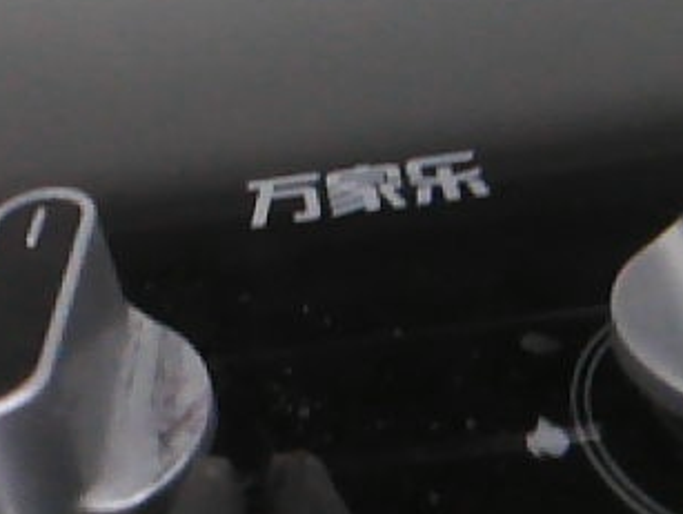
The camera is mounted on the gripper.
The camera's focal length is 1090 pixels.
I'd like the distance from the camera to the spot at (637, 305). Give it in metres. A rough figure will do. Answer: Its depth is about 0.16 metres.
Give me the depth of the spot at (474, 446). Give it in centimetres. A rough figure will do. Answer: Depth: 17 centimetres.
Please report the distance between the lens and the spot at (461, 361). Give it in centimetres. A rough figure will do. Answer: About 18 centimetres from the camera.
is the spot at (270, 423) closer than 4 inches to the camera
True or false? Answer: False
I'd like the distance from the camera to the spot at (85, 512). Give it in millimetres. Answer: Roughly 136 millimetres from the viewpoint.
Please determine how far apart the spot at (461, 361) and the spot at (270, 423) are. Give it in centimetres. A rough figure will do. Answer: ~3 centimetres
